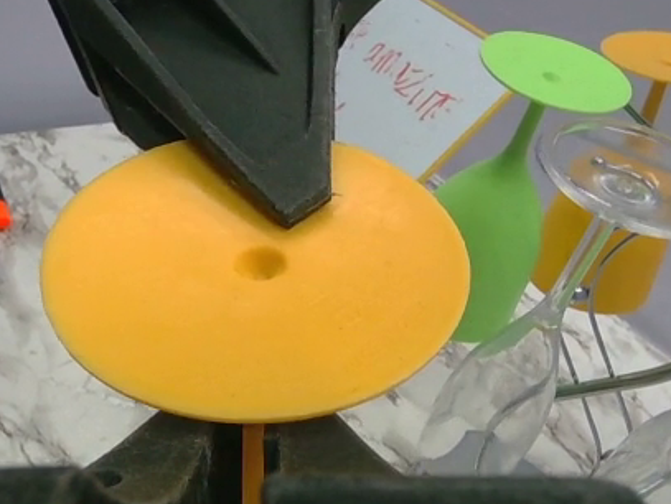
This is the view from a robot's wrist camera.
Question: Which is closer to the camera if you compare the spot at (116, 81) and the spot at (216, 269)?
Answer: spot at (216, 269)

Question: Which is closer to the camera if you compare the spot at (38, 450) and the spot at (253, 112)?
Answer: spot at (253, 112)

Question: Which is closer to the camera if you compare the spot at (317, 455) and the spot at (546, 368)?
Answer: spot at (317, 455)

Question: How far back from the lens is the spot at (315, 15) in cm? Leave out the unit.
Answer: 14.2

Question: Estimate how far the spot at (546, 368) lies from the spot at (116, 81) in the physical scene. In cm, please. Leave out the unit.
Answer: 25.4

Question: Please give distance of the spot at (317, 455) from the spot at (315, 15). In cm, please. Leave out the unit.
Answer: 9.9

